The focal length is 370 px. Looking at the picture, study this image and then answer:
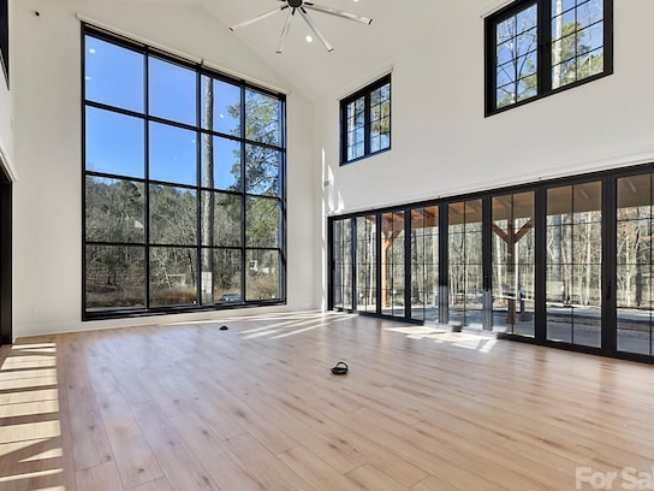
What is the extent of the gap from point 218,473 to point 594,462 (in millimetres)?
2135

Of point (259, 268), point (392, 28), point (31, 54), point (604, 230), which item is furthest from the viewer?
point (259, 268)

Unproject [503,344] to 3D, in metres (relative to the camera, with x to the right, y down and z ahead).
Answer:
(2.46, 1.39, 5.25)

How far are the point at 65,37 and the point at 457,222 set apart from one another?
279 inches

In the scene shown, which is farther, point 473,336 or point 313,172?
point 313,172

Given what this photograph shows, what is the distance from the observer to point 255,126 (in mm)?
8345

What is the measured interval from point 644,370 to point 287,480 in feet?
13.8

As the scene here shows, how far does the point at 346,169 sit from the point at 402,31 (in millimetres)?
2792

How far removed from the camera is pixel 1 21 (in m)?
4.44

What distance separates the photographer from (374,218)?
784cm

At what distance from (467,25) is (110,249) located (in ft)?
22.8

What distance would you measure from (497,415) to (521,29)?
5.36 m

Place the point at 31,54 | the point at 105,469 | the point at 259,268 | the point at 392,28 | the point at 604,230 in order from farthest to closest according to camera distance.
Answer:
1. the point at 259,268
2. the point at 392,28
3. the point at 31,54
4. the point at 604,230
5. the point at 105,469

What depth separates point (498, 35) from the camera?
18.8 feet

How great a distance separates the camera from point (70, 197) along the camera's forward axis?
588 centimetres

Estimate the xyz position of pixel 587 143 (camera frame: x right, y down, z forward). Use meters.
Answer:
(3.23, -1.26, 4.73)

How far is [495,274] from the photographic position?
5.73m

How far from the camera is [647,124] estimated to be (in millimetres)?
4277

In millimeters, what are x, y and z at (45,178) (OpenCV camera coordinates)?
(-4423, -1045, 5670)

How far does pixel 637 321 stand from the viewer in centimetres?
438

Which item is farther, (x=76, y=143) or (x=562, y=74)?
(x=76, y=143)

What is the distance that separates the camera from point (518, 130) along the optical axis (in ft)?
17.6

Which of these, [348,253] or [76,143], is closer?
[76,143]
